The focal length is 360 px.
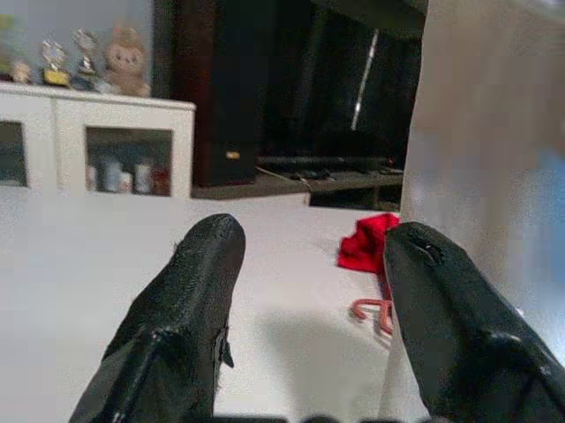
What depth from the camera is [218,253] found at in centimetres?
7.9

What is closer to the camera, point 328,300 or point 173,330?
point 173,330

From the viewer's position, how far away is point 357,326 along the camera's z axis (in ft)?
1.260

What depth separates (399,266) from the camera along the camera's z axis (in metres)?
0.092

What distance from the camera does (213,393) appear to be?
0.074 m

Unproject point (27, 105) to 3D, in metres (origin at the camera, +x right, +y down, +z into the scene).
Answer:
(-0.642, -0.257, 0.878)

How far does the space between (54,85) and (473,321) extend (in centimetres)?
137.6

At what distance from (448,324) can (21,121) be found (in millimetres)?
1091

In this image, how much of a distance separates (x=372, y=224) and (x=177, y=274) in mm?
512

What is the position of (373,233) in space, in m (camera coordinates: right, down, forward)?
(0.130, 0.036, 0.550)

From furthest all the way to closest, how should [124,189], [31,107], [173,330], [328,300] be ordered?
1. [124,189]
2. [31,107]
3. [328,300]
4. [173,330]

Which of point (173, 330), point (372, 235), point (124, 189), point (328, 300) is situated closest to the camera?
point (173, 330)

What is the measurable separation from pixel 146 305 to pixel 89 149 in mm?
1113

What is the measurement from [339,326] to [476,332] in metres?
0.337

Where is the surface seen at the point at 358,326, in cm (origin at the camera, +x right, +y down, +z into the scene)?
(7.5, 12.5, 38.4)

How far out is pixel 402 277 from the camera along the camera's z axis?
0.295 ft

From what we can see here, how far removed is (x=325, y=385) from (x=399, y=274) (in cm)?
24.1

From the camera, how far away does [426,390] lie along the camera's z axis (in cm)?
7.3

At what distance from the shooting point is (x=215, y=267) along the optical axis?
74mm

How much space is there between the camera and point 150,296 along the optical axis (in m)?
0.065

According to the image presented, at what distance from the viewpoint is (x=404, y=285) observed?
87 millimetres

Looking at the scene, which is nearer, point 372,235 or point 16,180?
point 372,235

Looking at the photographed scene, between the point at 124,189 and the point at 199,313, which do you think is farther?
the point at 124,189
